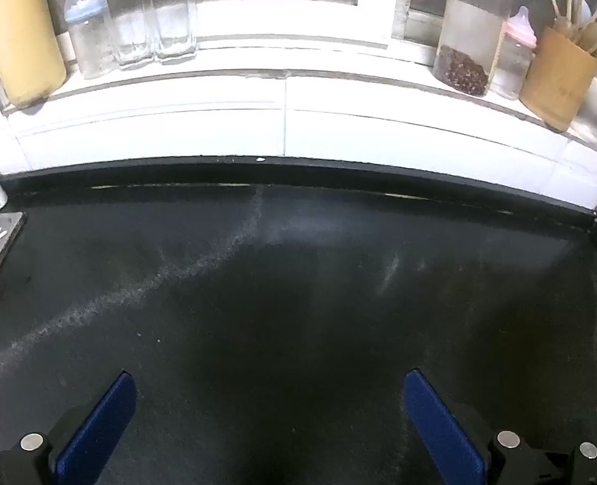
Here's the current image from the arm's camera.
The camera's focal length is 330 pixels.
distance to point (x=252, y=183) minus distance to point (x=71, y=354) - 185 millimeters.
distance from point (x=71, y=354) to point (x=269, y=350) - 222 millimeters.
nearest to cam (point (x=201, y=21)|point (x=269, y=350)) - Point (x=269, y=350).
